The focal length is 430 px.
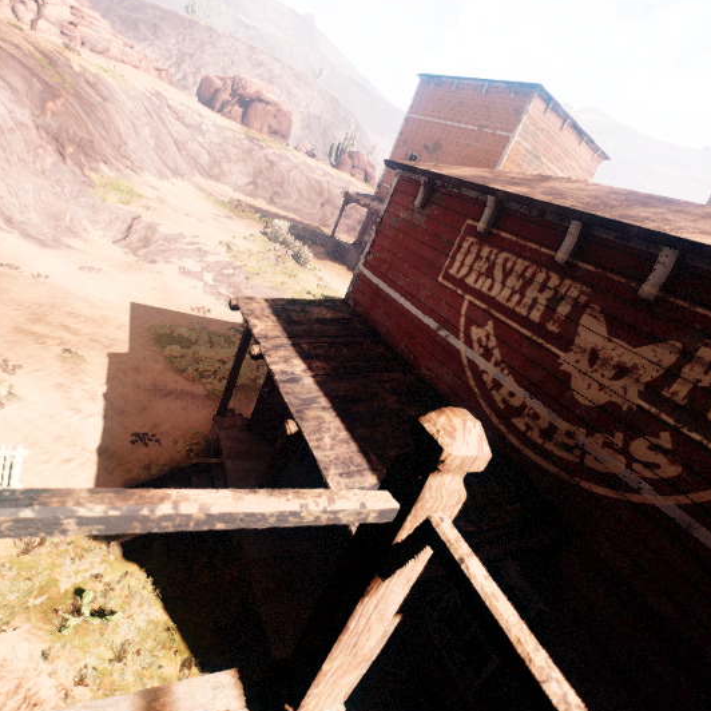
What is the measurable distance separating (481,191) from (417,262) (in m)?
1.68

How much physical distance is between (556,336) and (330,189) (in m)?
42.5

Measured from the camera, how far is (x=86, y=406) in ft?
30.9

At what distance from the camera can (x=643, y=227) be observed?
4111 millimetres

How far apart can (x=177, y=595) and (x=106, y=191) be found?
20.1 meters

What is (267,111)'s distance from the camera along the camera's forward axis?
48086mm

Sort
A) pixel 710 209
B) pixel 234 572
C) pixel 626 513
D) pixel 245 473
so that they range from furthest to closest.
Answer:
pixel 245 473, pixel 234 572, pixel 710 209, pixel 626 513

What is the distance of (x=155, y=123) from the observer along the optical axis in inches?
1125

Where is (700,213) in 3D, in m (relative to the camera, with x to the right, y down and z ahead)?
(4.10, -1.69, 5.04)

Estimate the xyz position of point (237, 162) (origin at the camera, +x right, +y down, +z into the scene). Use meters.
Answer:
(-10.64, -17.37, 38.62)

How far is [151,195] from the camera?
2257 cm

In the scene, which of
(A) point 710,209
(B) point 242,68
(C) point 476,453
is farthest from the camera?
(B) point 242,68

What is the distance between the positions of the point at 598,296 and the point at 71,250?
18.9 metres

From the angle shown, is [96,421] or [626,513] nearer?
[626,513]

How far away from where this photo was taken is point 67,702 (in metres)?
4.93

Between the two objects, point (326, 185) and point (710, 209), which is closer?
point (710, 209)

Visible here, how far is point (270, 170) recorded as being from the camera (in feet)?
130

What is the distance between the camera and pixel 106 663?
543 centimetres

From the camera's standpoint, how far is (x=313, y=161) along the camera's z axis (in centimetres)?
4492

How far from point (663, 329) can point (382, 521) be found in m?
4.23

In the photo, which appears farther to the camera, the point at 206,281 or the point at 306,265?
the point at 306,265

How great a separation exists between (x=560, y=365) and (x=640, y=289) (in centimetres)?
113

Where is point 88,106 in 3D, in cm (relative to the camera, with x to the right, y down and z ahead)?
(-1374, -1285, 2222)
